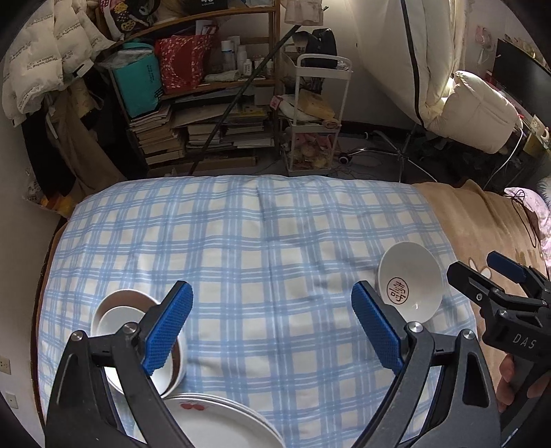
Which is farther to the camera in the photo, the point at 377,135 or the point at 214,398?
the point at 377,135

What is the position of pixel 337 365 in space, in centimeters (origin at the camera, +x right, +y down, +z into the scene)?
(8.1, 17.6, 21.5)

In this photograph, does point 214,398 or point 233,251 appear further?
point 233,251

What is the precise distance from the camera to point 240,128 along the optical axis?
35.93 inches

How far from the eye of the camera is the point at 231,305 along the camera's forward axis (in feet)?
0.85

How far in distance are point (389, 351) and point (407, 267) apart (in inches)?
9.98

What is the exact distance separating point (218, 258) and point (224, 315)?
82 millimetres

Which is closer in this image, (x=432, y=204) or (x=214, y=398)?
(x=214, y=398)

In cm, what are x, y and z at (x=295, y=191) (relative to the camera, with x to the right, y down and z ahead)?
(4.1, -5.7, 37.1)

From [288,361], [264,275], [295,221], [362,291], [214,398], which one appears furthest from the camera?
[295,221]

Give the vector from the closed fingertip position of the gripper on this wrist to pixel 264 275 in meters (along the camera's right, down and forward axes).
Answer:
(-0.010, 0.036, 0.156)

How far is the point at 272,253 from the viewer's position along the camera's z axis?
0.31m

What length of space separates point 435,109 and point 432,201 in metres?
0.35

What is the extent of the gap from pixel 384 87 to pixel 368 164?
0.53 m

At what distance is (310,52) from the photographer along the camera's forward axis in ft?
1.65

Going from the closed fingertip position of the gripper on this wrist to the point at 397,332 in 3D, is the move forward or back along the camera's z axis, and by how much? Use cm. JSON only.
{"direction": "back", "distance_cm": 6.6}

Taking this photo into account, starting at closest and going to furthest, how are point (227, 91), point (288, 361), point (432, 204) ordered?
point (288, 361), point (432, 204), point (227, 91)

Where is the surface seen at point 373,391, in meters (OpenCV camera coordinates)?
(0.132, 0.219, 0.189)

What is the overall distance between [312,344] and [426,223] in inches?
12.20

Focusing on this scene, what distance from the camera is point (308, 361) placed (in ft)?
0.71

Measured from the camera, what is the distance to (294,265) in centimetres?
29.3

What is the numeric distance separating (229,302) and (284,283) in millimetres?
78

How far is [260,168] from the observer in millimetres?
1012

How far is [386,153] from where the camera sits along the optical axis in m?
0.95

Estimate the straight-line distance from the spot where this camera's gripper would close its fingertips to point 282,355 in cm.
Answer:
15.5

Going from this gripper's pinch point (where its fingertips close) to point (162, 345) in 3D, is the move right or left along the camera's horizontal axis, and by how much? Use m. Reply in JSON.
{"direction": "left", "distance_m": 0.047}

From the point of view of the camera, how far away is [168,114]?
76.0 cm
